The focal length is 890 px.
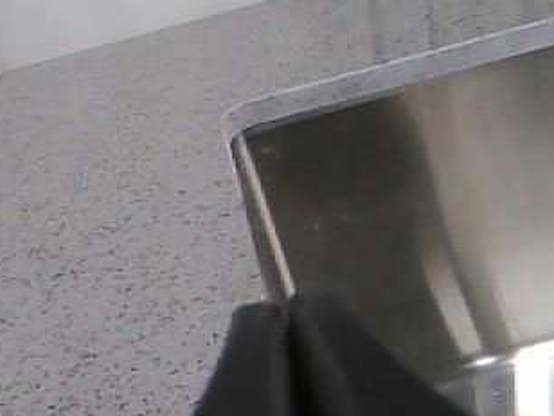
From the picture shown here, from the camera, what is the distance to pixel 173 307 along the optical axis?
30.2cm

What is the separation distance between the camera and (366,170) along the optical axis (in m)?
0.481

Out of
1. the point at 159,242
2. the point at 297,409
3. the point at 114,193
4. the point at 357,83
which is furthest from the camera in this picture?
the point at 357,83

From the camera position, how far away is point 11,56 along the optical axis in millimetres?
558

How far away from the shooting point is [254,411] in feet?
0.280

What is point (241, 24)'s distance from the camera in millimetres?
544

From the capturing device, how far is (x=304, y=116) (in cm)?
45.4

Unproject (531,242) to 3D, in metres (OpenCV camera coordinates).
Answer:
(0.144, 0.019, 0.521)

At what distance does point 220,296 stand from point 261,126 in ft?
0.511

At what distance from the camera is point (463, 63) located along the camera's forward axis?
1.508 feet

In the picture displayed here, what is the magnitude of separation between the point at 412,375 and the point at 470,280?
0.418m

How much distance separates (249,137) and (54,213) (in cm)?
10.6

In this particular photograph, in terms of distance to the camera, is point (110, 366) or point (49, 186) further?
point (49, 186)

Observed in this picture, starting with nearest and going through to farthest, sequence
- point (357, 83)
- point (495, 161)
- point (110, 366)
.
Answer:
point (110, 366)
point (357, 83)
point (495, 161)

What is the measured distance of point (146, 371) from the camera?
0.275 m

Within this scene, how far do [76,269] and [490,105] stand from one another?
0.249 m

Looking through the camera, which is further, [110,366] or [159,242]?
[159,242]

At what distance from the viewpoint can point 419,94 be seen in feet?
1.537

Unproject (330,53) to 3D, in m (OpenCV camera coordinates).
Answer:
(0.028, -0.082, 0.472)

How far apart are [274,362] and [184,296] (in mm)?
213

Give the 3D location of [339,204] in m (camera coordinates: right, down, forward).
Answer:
(0.033, -0.002, 0.481)

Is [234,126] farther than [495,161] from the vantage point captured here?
No
